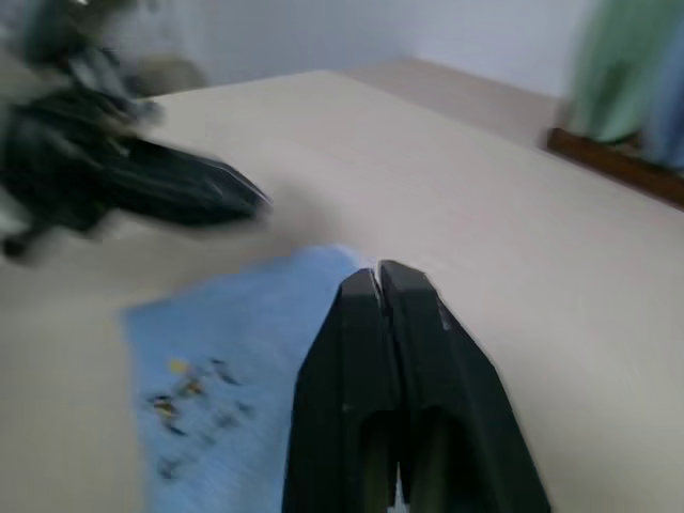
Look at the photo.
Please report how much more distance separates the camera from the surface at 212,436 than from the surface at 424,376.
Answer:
By about 120 mm.
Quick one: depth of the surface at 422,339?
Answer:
I'd say 67 mm.
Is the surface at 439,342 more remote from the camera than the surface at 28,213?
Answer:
no
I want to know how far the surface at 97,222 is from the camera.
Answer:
The surface at 97,222 sits about 170 mm away.
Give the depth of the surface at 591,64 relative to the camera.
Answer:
Somewhere near 392 mm.
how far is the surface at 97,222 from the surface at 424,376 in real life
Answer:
Close to 158 mm.
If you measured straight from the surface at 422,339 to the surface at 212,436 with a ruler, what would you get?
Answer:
Roughly 148 mm in a straight line.
